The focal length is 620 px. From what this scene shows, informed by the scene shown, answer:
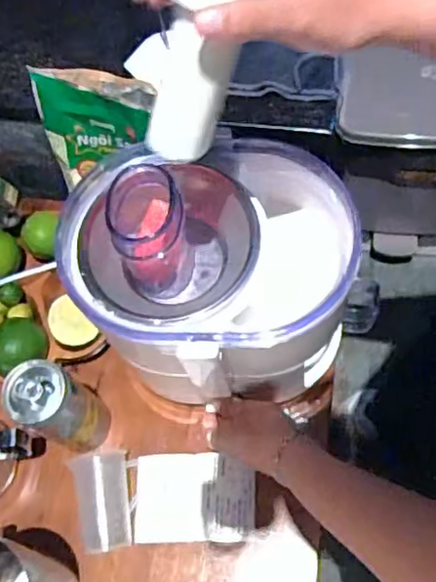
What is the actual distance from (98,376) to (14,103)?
0.302 metres

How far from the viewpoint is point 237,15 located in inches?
11.82

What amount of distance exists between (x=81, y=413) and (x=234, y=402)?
0.467ft

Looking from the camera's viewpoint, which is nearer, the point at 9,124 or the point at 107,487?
the point at 107,487

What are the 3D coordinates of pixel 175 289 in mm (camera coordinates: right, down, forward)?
(-36, -3, 524)

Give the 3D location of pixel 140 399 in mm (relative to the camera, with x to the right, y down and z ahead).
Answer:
(-78, 110, 648)

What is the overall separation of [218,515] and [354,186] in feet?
2.319

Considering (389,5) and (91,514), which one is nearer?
(389,5)

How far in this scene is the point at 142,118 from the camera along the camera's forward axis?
58.0cm

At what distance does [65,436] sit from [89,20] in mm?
450

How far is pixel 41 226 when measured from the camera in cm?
67.7

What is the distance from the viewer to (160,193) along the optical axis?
1.581ft

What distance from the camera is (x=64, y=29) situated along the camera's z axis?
68.3 cm

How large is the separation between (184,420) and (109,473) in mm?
90

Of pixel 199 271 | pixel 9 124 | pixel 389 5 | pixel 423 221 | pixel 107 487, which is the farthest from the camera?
pixel 423 221

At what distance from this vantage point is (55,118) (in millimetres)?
630

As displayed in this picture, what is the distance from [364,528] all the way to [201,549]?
0.229 m

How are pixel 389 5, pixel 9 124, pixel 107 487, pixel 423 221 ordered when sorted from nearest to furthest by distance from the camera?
pixel 389 5 → pixel 107 487 → pixel 9 124 → pixel 423 221

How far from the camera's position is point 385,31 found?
0.338 meters

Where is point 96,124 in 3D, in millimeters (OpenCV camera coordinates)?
(-123, -169, 619)

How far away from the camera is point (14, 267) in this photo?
68.0cm

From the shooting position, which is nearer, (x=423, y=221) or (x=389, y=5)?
(x=389, y=5)

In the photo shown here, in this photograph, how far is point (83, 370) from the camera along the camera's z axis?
0.686 metres
